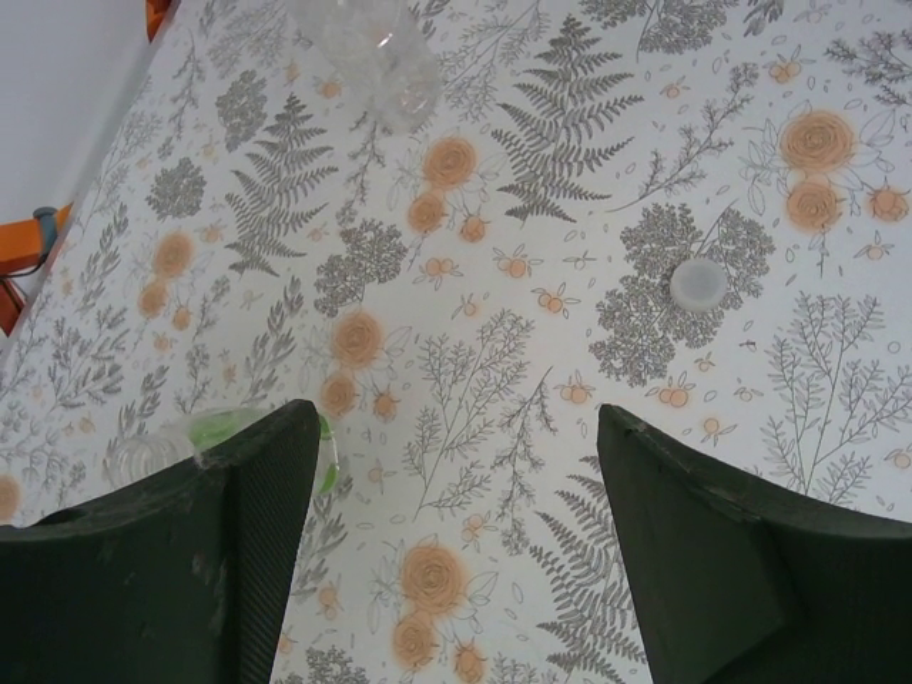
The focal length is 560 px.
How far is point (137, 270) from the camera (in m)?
0.48
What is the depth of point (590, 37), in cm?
39.6
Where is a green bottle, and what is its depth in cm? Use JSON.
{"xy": [214, 431], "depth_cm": 29.8}
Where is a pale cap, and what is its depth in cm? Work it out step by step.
Pixel: (698, 282)
Edge pixels: (669, 285), (727, 285)
Apparent size = 727 - 669 = 58 px
True size ≈ 3.3 cm
Depth = focal length * true size / apparent size = 560 * 3.3 / 58 = 31.9 cm
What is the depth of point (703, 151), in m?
0.36
